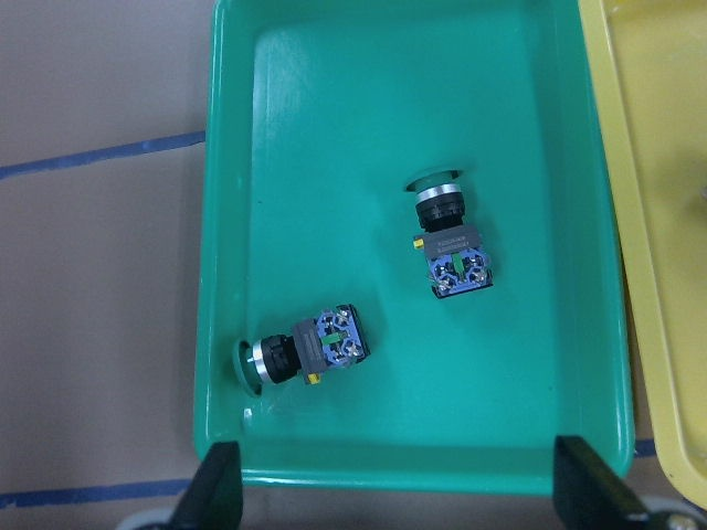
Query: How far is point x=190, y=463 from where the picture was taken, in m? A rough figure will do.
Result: 0.34 meters
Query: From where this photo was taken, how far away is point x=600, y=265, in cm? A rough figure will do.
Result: 30 centimeters
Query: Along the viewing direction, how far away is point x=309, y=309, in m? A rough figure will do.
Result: 0.34 meters
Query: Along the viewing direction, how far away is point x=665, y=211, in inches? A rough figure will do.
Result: 12 inches
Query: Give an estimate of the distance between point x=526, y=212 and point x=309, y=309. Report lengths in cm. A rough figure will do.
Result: 15 centimeters
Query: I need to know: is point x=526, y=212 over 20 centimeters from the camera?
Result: yes
